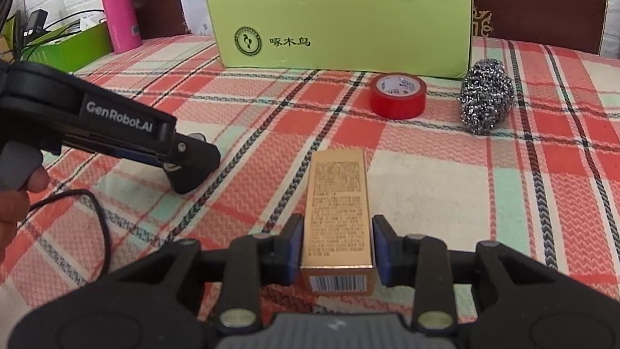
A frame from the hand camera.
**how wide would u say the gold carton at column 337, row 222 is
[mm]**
26 mm

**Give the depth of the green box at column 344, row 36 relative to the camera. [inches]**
12.3 in

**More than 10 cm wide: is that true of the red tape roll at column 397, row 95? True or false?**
False

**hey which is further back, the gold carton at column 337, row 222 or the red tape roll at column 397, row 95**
The red tape roll

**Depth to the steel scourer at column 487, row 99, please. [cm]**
22.5 cm

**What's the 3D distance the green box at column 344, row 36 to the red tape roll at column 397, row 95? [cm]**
9.5 cm

